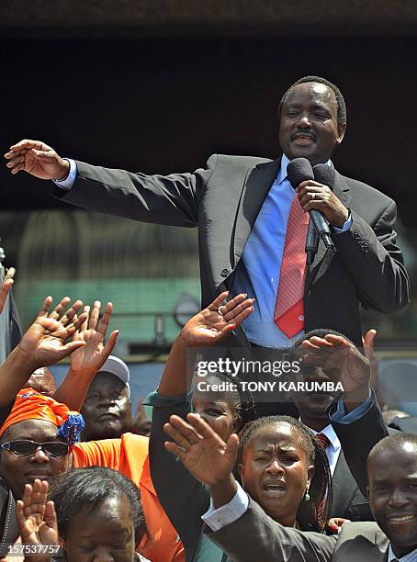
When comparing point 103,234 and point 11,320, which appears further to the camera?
point 103,234

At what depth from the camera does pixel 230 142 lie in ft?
38.7

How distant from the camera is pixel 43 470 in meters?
7.36

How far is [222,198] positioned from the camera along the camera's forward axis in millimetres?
7376

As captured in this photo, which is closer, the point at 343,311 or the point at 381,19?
the point at 343,311

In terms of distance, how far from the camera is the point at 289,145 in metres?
7.41

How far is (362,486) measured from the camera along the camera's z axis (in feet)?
21.8

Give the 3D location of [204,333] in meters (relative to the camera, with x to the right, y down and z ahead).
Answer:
(-0.01, 0.15, 6.61)

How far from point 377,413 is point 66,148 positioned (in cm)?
530

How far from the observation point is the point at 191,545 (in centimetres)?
657

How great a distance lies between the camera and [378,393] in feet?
24.7

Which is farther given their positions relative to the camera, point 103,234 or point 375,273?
point 103,234

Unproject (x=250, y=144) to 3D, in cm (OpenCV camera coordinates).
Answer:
(21, -69, 1175)

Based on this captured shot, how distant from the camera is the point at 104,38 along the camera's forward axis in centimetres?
1181

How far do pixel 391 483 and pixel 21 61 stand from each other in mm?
6080

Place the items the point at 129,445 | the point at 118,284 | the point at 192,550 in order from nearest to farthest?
the point at 192,550 < the point at 129,445 < the point at 118,284

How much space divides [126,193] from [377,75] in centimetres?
456

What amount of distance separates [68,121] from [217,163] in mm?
4229

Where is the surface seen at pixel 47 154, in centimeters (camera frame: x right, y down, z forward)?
(-50, -39, 720)

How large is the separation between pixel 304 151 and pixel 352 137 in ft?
14.3

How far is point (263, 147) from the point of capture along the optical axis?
1172cm

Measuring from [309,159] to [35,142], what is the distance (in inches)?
34.8

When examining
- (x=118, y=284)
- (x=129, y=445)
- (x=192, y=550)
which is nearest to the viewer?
(x=192, y=550)
